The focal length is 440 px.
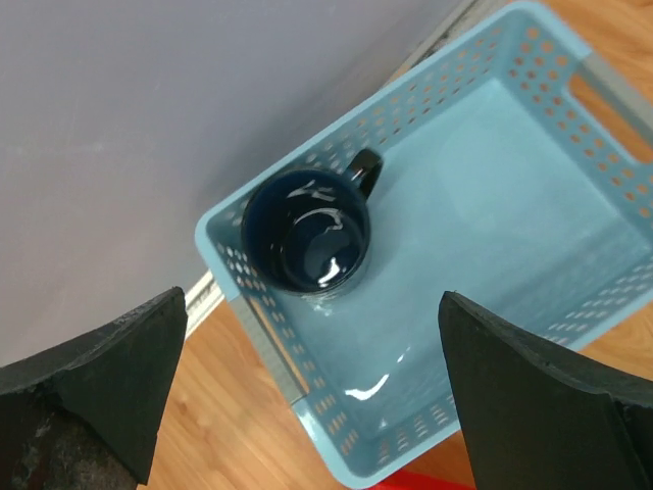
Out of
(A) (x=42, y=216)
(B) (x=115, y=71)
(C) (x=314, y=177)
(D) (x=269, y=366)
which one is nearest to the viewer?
(B) (x=115, y=71)

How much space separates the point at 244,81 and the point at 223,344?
213 millimetres

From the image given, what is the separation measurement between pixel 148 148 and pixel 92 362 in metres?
0.210

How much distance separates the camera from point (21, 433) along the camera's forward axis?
6.3 cm

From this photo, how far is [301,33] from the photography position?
0.983ft

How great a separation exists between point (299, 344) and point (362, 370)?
5.4 cm

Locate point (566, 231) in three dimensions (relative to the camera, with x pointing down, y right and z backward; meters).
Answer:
(-0.011, 0.189, -0.351)

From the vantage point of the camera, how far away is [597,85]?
0.295 meters

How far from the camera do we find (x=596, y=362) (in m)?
0.091

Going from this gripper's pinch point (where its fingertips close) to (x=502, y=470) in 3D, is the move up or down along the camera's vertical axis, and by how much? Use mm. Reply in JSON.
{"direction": "down", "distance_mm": 32}

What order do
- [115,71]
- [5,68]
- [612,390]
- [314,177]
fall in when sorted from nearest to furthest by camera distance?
[612,390] → [5,68] → [115,71] → [314,177]

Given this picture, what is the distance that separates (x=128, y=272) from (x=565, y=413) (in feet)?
1.076

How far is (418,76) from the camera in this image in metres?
0.313

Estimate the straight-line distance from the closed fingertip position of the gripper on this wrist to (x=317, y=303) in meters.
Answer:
0.220

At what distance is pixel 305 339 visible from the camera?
36.2 centimetres

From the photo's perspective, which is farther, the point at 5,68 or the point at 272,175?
the point at 272,175

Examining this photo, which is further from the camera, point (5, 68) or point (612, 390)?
point (5, 68)

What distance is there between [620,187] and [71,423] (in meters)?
0.376

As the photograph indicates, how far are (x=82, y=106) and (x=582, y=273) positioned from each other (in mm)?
353

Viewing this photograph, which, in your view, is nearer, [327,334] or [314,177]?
[314,177]

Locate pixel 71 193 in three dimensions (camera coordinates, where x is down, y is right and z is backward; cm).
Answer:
(-2.9, -14.4, -24.5)

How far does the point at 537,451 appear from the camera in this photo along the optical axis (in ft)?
0.280

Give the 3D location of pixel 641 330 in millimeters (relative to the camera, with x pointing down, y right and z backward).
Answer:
(64, 235, -331)

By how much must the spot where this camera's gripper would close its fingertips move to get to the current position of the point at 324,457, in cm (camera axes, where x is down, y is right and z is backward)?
(10.8, 0.4, -11.1)

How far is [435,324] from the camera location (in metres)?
0.351

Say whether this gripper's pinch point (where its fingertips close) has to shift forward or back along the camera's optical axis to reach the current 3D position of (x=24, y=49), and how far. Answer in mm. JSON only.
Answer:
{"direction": "forward", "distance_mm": 27}

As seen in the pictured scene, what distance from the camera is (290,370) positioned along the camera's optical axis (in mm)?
285
